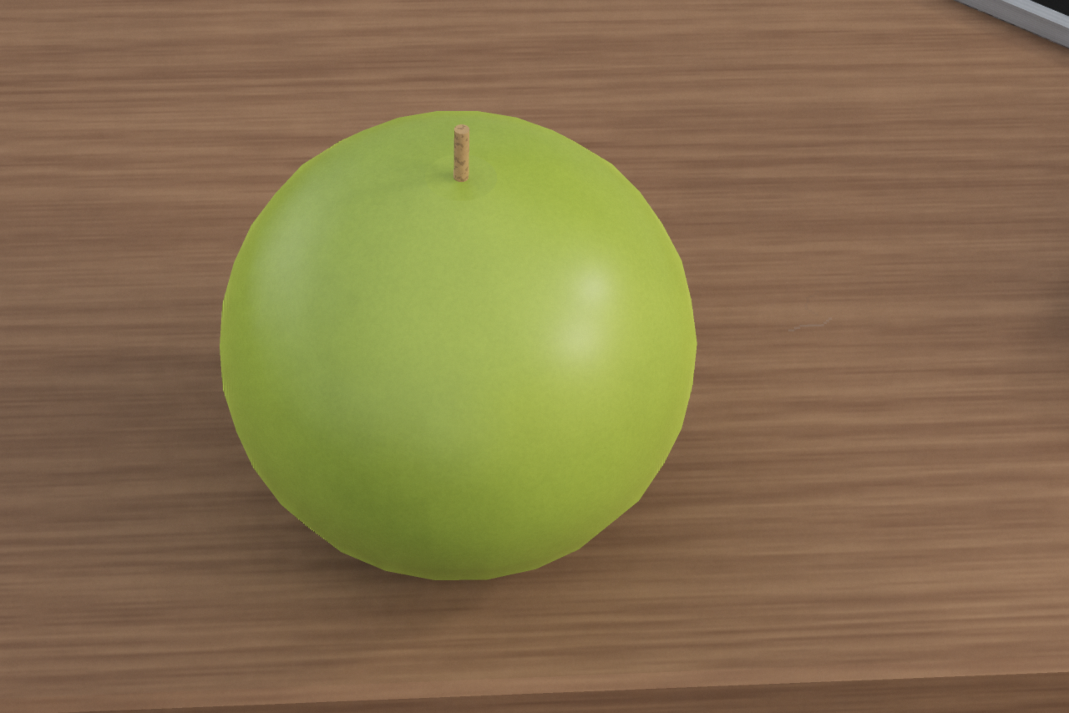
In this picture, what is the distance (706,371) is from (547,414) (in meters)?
0.095

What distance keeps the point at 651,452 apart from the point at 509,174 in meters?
0.053

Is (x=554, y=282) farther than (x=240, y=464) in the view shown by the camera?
No

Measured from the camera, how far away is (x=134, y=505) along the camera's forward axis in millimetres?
473

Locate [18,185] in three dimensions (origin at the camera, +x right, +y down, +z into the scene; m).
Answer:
(-0.108, -0.036, 0.537)

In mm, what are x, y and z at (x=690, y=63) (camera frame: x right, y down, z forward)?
(35, -66, 575)

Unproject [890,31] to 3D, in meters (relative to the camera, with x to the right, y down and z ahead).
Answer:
(0.081, -0.074, 0.586)

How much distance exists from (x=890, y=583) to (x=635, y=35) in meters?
0.168

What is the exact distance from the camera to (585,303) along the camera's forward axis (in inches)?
16.42

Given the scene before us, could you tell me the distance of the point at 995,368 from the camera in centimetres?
50.7

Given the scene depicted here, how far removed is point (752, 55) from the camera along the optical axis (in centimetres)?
57.8

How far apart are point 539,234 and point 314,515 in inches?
2.44

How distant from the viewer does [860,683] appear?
452mm

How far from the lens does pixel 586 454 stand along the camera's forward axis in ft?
1.382

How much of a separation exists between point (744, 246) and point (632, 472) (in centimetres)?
11.0

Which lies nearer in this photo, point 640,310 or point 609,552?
point 640,310

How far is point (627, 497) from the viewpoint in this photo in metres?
0.438

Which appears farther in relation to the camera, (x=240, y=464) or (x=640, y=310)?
(x=240, y=464)

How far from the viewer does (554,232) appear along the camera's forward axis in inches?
16.52

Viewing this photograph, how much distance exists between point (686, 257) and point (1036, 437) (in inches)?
3.23

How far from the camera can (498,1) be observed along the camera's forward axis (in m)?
0.589
